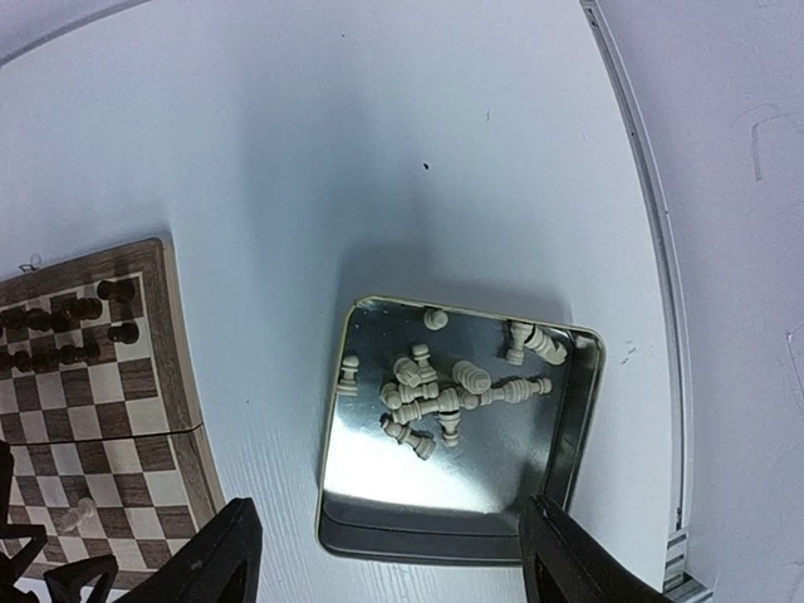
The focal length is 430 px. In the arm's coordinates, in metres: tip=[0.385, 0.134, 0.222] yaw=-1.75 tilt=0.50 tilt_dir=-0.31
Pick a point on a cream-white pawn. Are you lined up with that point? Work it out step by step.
Cream-white pawn: at (422, 445)
Spot straight below the gripper: (369, 383)
Offset right in the image ≈ 0.037 m
Offset up in the image ≈ -0.045 m
Image right, in the arm's axes = (cos(yaw), sin(yaw)) = (cos(-1.75), sin(-1.75)) = (-0.178, -0.984)
Image up, in the arm's axes = (-sin(yaw), cos(yaw)) = (0.984, -0.178)
Move = offset right × image right + offset up × image up = 0.037 × (-0.178, -0.984) + (-0.045) × (0.984, -0.178) = (-0.051, -0.028) m
Target = tip + move = (0.385, 0.134) + (-0.051, -0.028) = (0.334, 0.106) m
Length of the move = √((-0.051)² + (-0.028)²) = 0.058 m
Lined up (within 0.02 m)? 0.058 ≥ 0.02, so no
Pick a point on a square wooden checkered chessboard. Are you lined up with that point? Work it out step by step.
Square wooden checkered chessboard: at (107, 430)
Spot straight below the gripper: (369, 383)
Offset right in the image ≈ -0.208 m
Offset up in the image ≈ -0.038 m
Image right, in the arm's axes = (cos(yaw), sin(yaw)) = (cos(-1.75), sin(-1.75)) = (-0.178, -0.984)
Image up, in the arm's axes = (-sin(yaw), cos(yaw)) = (0.984, -0.178)
Move = offset right × image right + offset up × image up = -0.208 × (-0.178, -0.984) + (-0.038) × (0.984, -0.178) = (0.000, 0.211) m
Target = tip + move = (0.385, 0.134) + (0.000, 0.211) = (0.385, 0.345) m
Length of the move = √(0.000² + 0.211²) = 0.211 m
Lined up (within 0.02 m)? 0.211 ≥ 0.02, so no
